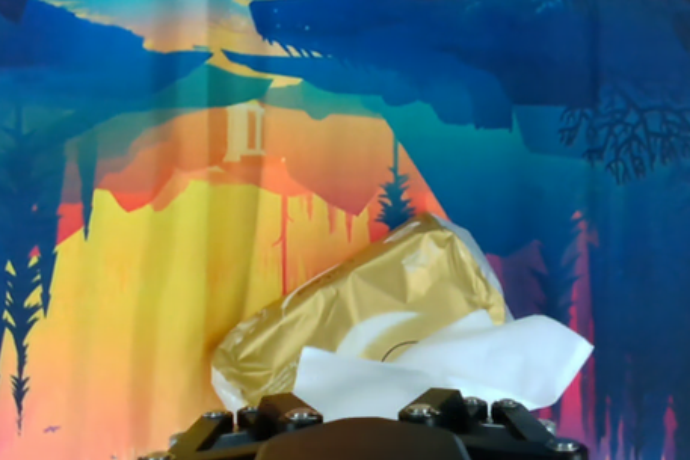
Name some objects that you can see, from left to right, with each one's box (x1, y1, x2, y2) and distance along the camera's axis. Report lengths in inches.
gold tissue pack: [211, 214, 509, 409], 12.1 in
white tissue: [293, 311, 593, 421], 10.5 in

